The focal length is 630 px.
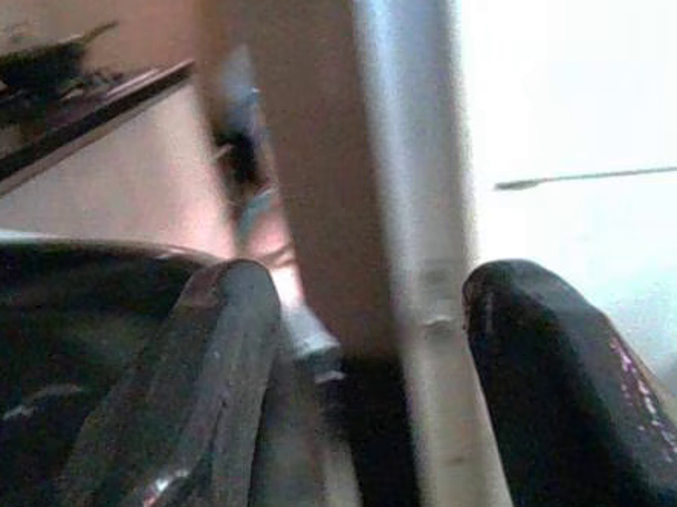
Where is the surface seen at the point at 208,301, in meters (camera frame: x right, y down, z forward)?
(-0.017, 0.006, 0.081)

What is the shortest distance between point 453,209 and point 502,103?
6.2cm

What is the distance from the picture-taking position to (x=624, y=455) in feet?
0.20

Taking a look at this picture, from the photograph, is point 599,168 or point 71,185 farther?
point 71,185

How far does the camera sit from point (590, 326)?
0.08m

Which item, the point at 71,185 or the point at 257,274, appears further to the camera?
the point at 71,185

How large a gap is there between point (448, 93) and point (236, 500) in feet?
0.87

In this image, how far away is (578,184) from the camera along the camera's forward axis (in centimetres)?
33.3

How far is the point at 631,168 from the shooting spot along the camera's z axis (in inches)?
12.81

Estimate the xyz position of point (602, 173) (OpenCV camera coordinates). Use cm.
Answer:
(13.9, -4.2, 32.8)

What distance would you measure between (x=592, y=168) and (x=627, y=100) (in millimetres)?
39

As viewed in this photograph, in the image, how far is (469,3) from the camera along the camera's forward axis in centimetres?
28.5

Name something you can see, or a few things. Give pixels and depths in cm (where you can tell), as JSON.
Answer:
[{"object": "pan", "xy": [48, 61]}, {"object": "pale pillar", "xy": [315, 95]}, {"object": "bright white wall", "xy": [621, 35], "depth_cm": 29.4}]

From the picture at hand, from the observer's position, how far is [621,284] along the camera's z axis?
36.0 cm

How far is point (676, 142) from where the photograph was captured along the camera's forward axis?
0.32 m

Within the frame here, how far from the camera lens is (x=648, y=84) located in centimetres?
30.3

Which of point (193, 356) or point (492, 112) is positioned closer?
point (193, 356)
